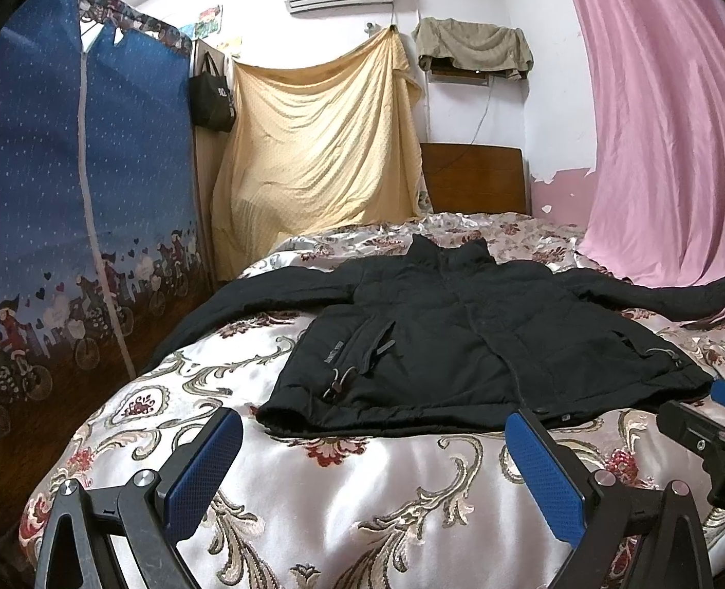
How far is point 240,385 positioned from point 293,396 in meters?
0.11

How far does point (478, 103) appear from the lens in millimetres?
1791

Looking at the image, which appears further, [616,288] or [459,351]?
[616,288]

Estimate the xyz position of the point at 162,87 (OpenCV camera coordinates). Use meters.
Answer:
(-0.835, -0.885, 0.912)

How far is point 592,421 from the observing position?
0.19 m

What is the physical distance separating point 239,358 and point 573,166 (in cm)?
178.2

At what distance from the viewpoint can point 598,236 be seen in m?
0.91

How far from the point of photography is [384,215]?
5.571 ft

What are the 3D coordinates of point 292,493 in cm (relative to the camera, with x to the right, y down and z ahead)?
(-4.1, 11.2, 15.1)

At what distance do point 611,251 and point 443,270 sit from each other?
26.02 inches

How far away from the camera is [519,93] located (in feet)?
5.65

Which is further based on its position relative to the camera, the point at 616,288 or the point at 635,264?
the point at 635,264

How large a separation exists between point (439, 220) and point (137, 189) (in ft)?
4.85

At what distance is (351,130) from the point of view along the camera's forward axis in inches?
64.49

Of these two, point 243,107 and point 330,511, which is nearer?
point 330,511

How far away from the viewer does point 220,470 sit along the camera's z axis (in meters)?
0.08

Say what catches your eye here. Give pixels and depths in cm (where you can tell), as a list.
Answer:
- pink curtain (687,143)
- large black jacket (461,343): 38.4 cm
- bed (328,518): 13.8 cm
- blue fabric wardrobe (71,220)
- wooden headboard (474,179): 188.4 cm

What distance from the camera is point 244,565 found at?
0.335 feet
